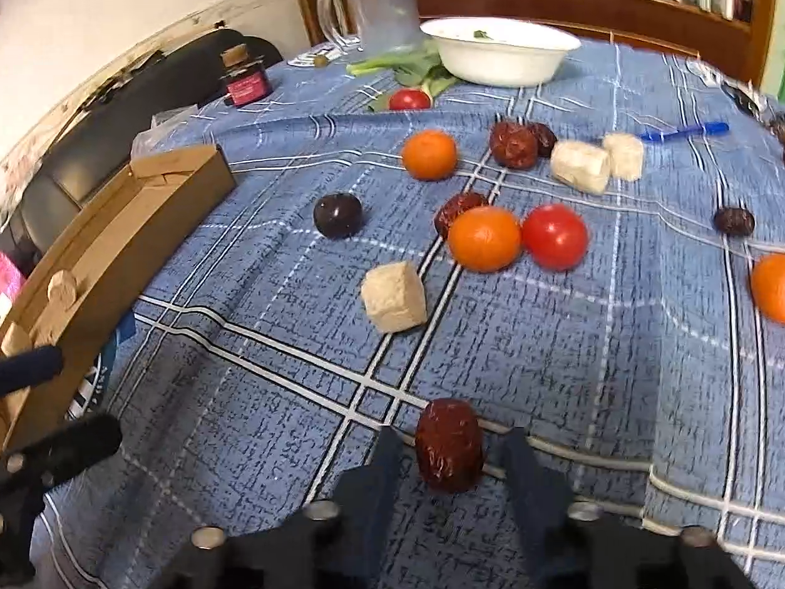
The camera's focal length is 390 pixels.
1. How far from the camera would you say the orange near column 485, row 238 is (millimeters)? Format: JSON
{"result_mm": 160}
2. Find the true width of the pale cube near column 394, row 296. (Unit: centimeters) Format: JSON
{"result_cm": 2.6}
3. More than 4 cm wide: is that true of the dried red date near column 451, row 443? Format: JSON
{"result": false}
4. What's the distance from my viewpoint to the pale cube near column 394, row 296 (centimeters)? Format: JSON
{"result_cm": 14.3}
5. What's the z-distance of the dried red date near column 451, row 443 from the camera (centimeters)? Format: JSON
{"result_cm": 11.4}
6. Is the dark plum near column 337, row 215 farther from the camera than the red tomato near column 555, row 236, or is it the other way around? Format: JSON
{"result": "dark plum"}
